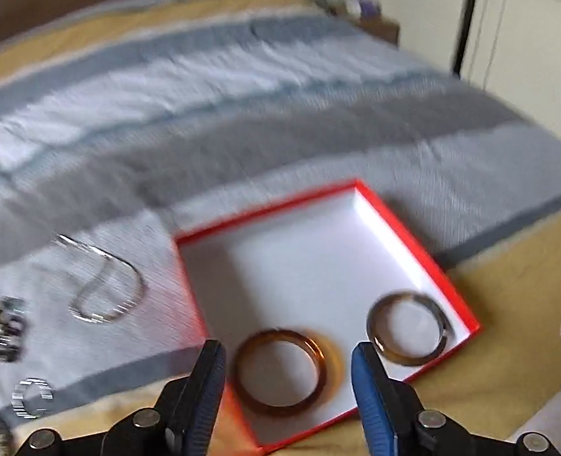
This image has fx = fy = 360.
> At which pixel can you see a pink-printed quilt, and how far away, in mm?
I'd need a view that shows the pink-printed quilt, and this one doesn't.
> Estimate depth: the spot at (144, 147). Roughly is fine.
That's 497 mm.
> Give me the range from the camera to the red box @ (420, 263). Roughly is fine.
The camera is 319 mm from the red box @ (420, 263).
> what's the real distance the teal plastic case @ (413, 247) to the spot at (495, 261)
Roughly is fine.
The camera can't see the teal plastic case from here.
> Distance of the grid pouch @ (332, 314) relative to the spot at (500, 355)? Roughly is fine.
I don't see any grid pouch in this image.
